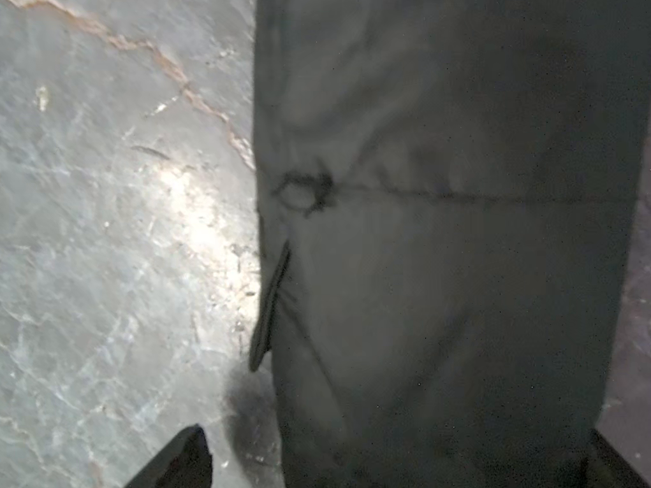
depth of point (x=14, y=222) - 4.5 in.
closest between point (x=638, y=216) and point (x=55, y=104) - Point (x=638, y=216).
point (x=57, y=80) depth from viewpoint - 4.2 in.
